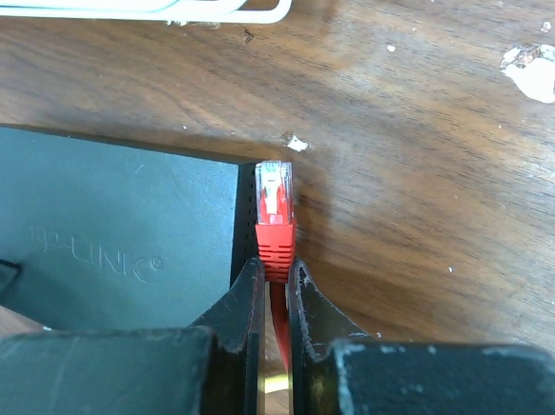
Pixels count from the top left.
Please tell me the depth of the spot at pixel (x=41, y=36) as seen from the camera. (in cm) about 19.4 centimetres
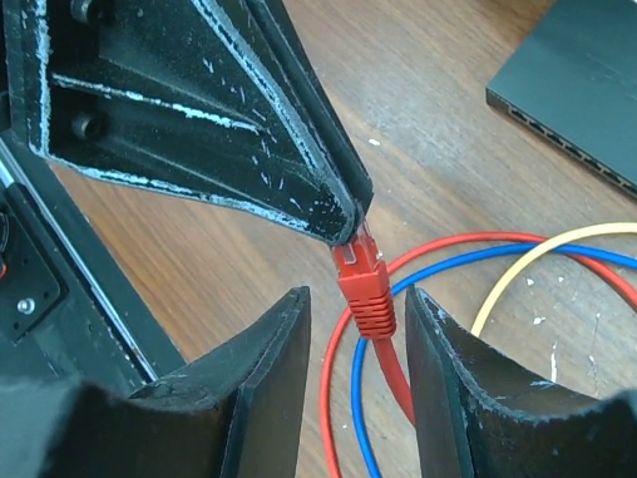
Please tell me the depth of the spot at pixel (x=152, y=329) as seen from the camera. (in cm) about 42.0 centimetres
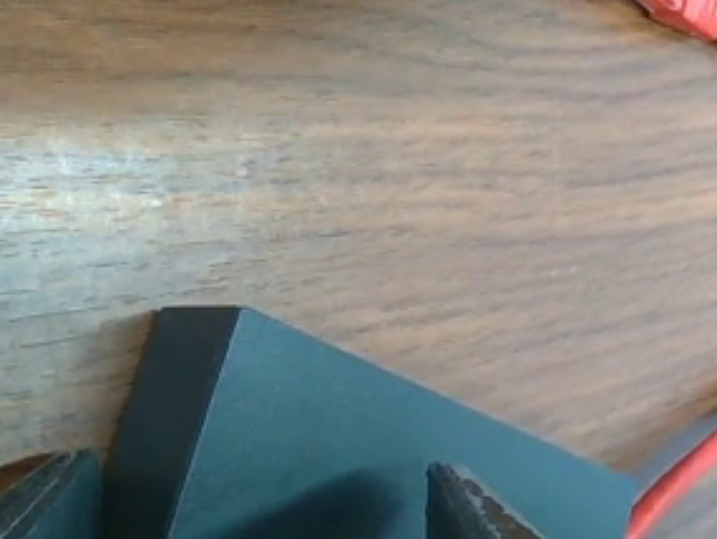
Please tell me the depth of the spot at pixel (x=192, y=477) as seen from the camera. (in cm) about 13.1 centimetres
